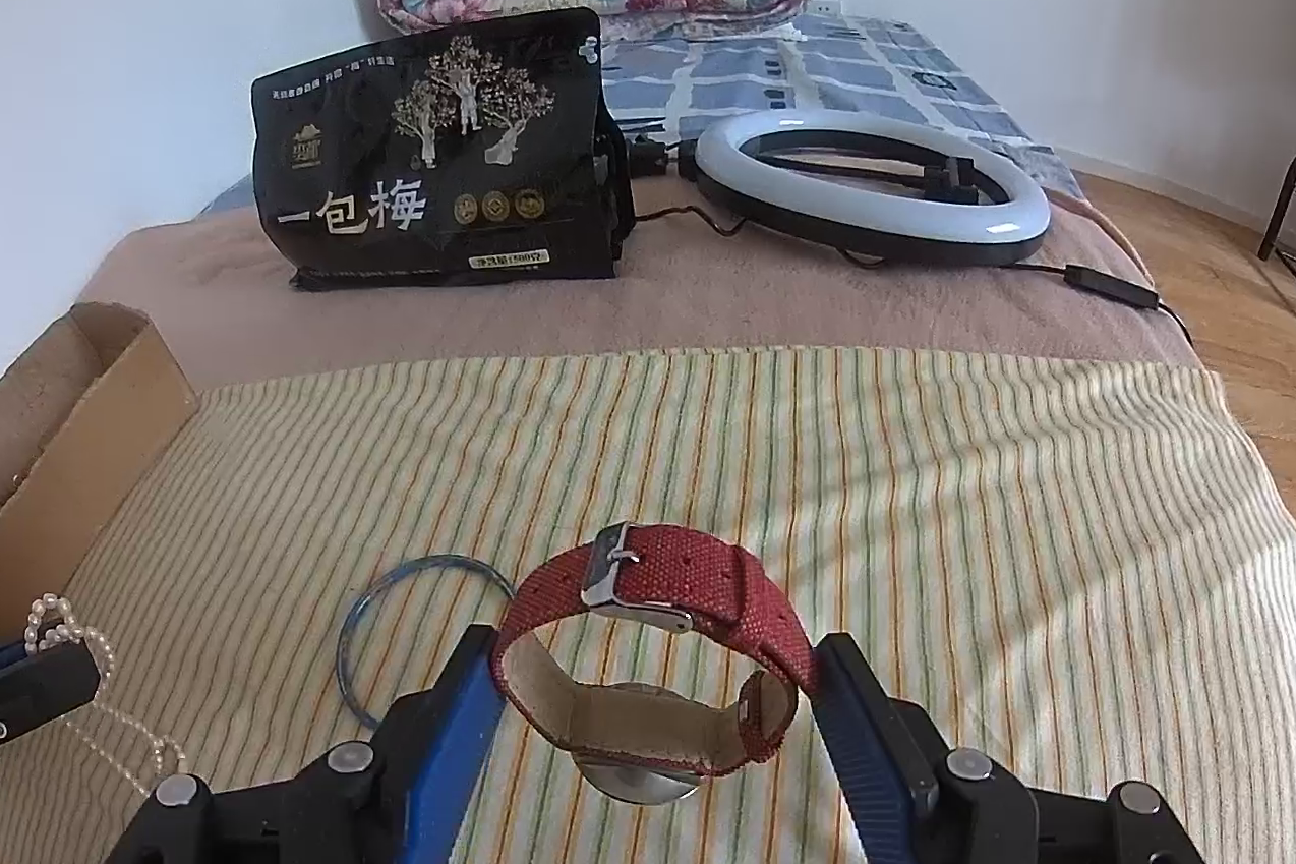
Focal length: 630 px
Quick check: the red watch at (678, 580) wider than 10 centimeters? no
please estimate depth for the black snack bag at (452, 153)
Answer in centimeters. It's 29.5 centimeters away.
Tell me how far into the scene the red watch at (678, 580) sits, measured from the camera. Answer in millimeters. It's 97 millimeters away.
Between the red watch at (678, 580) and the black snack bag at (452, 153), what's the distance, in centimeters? Looks like 29.7 centimeters.
